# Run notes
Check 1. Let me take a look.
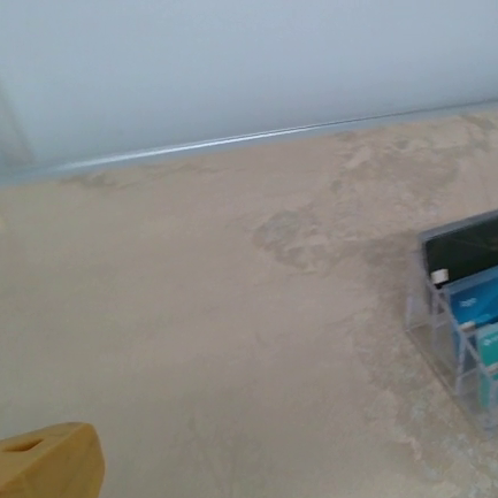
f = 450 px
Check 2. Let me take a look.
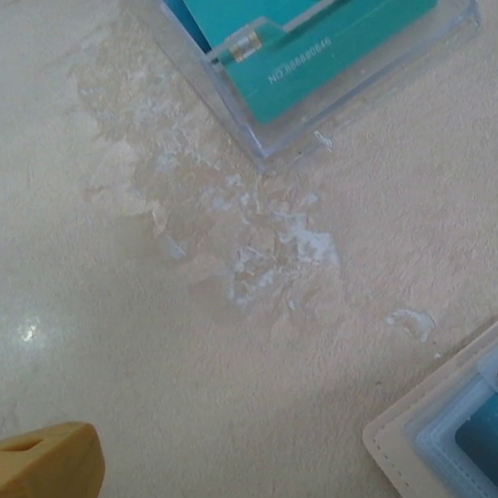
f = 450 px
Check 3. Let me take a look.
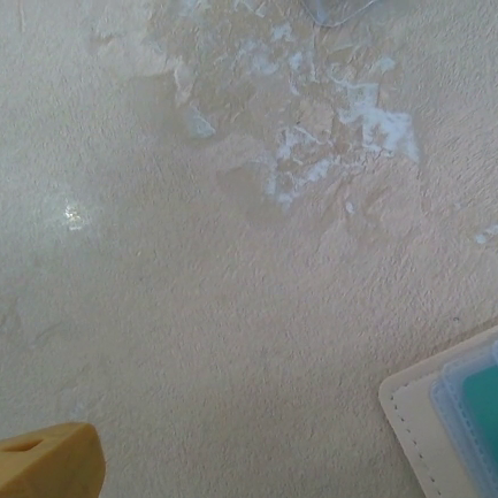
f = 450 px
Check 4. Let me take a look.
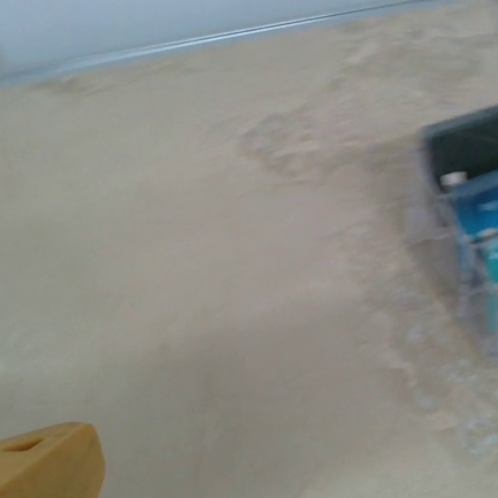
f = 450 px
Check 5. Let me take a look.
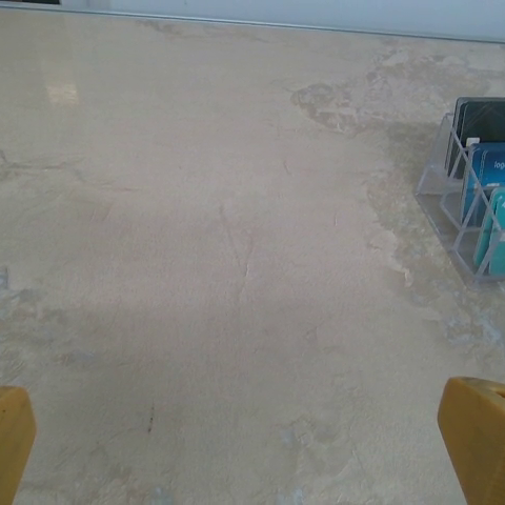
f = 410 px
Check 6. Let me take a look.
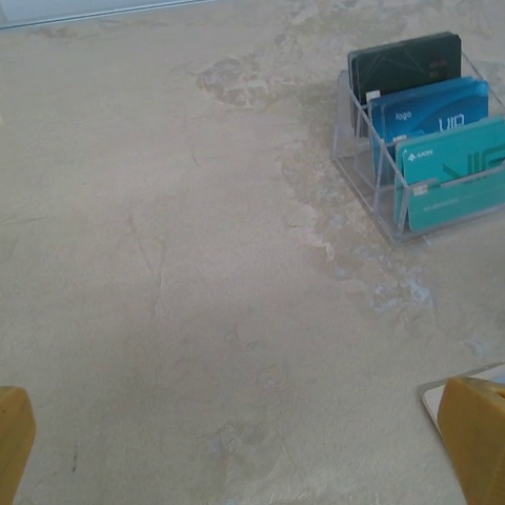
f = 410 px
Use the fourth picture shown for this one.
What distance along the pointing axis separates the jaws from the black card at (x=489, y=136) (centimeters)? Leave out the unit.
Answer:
20.0
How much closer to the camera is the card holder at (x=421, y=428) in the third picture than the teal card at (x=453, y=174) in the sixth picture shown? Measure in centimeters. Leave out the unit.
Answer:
17.4
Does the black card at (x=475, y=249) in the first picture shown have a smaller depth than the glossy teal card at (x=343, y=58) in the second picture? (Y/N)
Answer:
N.
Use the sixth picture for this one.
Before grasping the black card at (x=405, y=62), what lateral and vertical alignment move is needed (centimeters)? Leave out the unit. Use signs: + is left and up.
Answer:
(-12.3, +6.5)
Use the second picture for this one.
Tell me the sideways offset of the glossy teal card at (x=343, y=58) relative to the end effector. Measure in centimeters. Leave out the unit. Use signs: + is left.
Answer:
-0.9
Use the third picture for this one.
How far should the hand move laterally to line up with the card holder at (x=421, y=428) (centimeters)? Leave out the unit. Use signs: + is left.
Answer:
-2.4
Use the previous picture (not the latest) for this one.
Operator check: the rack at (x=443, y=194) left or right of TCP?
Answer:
right
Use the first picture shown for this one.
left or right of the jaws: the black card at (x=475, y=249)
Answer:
right
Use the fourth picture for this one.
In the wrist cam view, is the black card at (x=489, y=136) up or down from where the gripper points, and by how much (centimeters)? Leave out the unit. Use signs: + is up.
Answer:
+3.0
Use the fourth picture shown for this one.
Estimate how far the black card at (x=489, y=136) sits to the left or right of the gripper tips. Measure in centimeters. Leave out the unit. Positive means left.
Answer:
-9.9
